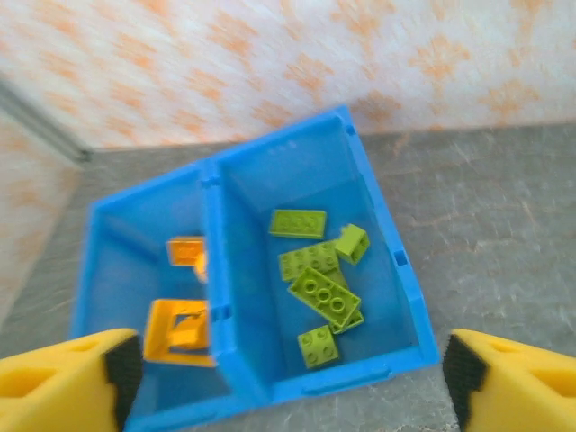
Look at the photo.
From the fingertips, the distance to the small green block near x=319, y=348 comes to 25.6 centimetres.
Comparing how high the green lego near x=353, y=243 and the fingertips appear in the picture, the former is higher.
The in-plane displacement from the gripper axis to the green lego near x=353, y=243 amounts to 6.2 centimetres right and 11.2 centimetres down.
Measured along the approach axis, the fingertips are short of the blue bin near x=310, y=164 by 31.0 centimetres.
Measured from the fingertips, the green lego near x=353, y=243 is 27.3 centimetres away.
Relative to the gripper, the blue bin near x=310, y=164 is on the right.
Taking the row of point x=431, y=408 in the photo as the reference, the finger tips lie above it.
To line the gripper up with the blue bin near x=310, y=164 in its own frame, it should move 2.1 centimetres right and 5.1 centimetres down.
